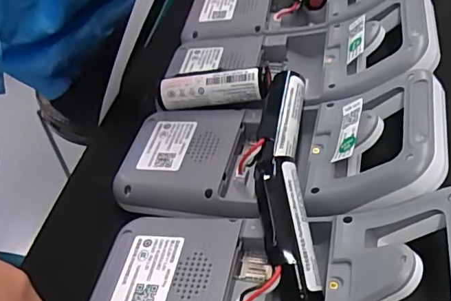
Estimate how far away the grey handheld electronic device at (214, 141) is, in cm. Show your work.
Opposite edges: (111, 186), (446, 133)
True size ~ 17.8 cm
Size in the image = sqrt((446 - 111)**2 + (186 - 133)**2) = 339 px
Focal length ~ 480 px
Depth = focal length * true size / size in the image = 480 * 17.8 / 339 = 25.2 cm
